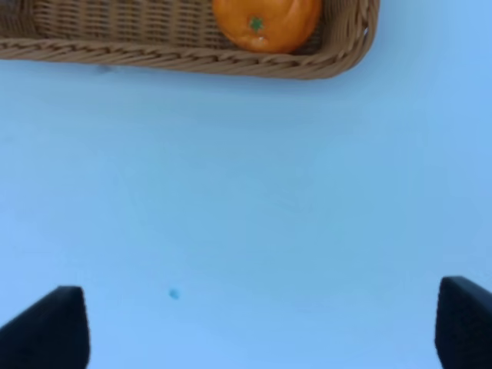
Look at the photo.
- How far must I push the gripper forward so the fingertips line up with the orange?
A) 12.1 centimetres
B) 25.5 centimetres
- B)
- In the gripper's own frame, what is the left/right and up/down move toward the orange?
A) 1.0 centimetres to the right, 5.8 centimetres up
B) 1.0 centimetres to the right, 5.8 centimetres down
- A)
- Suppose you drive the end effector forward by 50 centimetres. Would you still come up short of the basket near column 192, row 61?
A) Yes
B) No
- B)
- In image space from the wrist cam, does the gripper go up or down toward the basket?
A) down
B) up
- B)
